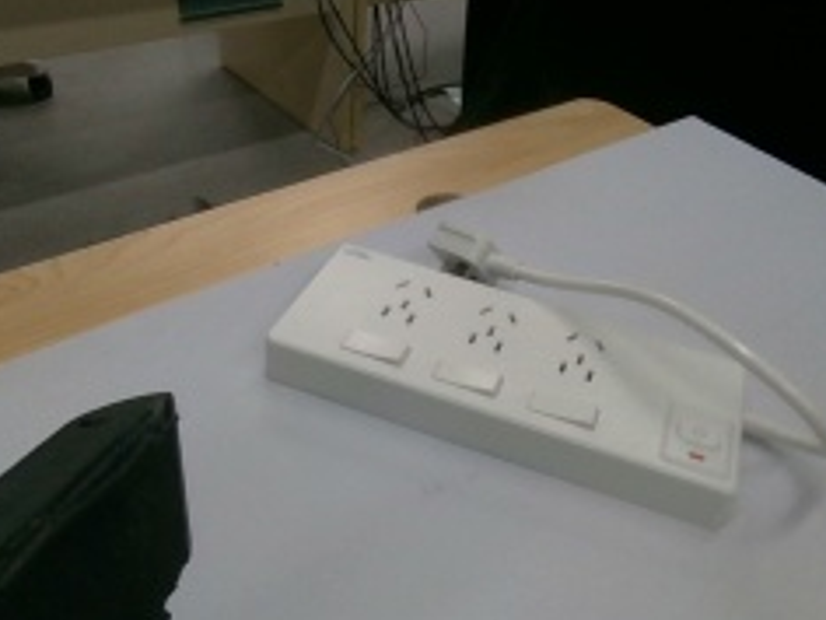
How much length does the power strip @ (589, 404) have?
20.9 centimetres.

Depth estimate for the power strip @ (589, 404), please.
It's 33.0 centimetres away.

